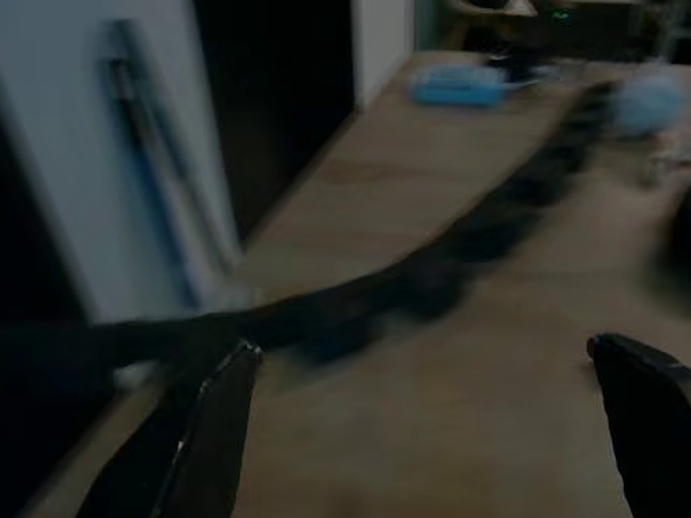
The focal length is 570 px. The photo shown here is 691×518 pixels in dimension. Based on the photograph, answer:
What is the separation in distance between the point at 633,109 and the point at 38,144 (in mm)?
561

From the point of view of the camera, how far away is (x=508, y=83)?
529 mm

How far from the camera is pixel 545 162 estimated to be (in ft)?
1.191

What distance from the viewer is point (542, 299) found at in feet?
0.872

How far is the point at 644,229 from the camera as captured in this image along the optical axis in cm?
31.3

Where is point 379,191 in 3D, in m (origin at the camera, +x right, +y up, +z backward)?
(0.023, 0.044, -0.380)

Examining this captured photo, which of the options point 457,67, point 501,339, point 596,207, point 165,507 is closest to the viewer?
point 165,507

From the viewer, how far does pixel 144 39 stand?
757 mm

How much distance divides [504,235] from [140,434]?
25.8cm

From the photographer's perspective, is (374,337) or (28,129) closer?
(374,337)

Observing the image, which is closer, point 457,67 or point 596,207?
point 596,207

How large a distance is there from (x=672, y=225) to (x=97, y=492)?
0.322 metres

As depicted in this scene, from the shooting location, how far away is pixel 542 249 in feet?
0.991

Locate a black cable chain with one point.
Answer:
(422, 277)

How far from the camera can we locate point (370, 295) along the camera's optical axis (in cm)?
26.0

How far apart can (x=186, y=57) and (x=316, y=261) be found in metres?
0.634

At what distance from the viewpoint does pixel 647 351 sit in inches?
3.60

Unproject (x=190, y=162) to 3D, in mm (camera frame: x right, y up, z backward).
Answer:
(-223, 139, -860)
